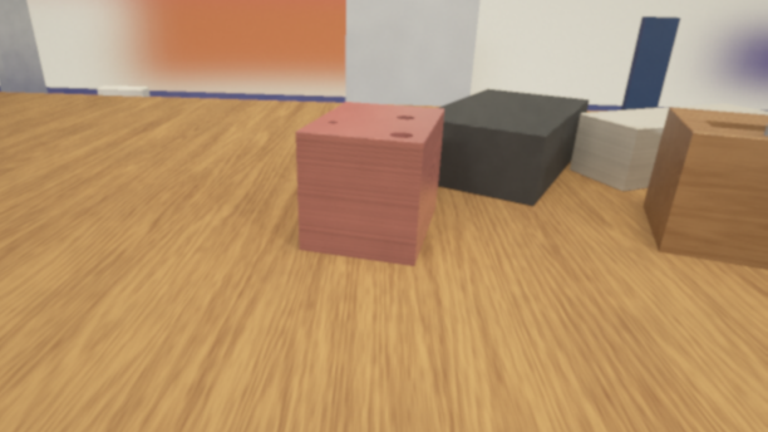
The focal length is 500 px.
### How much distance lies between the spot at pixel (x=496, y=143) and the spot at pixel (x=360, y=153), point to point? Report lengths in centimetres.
Roughly 15.4 cm.

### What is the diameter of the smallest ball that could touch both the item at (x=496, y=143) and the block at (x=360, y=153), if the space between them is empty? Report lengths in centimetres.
Roughly 4.3 cm.

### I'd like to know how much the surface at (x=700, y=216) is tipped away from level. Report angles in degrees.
Roughly 90°.

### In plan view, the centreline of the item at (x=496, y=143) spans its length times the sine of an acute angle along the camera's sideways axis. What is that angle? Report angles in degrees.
Roughly 28°.

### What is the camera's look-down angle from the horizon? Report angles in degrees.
Roughly 23°.

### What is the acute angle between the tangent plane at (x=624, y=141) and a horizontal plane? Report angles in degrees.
Roughly 90°.

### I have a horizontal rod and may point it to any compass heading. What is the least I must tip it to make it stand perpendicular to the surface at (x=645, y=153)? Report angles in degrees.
Roughly 0°.

